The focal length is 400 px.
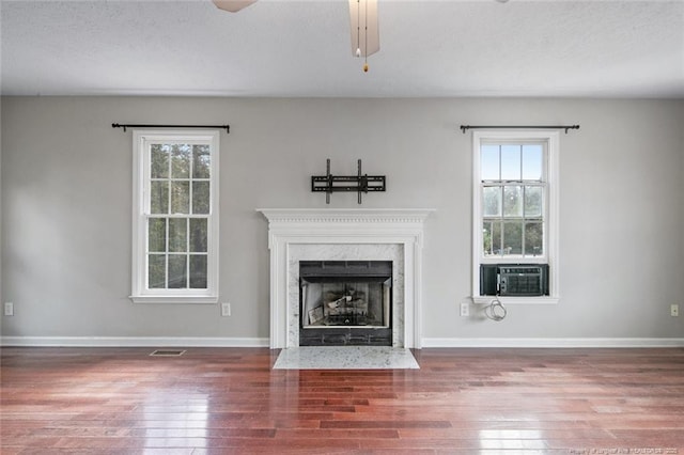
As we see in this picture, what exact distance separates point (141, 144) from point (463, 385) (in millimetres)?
3735

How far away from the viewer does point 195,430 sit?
2.39 metres

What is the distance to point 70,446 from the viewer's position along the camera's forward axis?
7.30ft

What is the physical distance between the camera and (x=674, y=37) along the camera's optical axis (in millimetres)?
2816

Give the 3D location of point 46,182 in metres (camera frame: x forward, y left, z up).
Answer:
(4.05, 2.97, 0.46)

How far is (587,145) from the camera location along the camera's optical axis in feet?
13.3

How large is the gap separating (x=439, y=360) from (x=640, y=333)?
2178 mm

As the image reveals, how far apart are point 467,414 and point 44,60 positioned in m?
4.12

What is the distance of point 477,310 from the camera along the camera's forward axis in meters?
4.07

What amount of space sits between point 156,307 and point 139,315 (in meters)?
0.20

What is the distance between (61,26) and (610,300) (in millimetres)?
5229

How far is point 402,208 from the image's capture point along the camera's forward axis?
4020mm

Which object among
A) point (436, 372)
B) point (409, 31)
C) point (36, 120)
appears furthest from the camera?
point (36, 120)

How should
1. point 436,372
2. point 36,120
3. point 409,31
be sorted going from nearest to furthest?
point 409,31 → point 436,372 → point 36,120

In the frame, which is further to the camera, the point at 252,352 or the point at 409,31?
the point at 252,352

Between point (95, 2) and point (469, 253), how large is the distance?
11.9ft

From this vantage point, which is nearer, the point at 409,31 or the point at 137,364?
the point at 409,31

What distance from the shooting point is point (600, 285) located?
407 centimetres

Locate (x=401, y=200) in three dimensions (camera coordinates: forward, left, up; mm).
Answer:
(4059, -599, 275)

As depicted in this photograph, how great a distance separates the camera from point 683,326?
4.06 metres

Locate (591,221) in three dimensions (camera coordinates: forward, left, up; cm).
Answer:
(406, -252, 6)

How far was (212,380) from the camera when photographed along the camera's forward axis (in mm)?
3162

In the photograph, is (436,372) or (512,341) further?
(512,341)
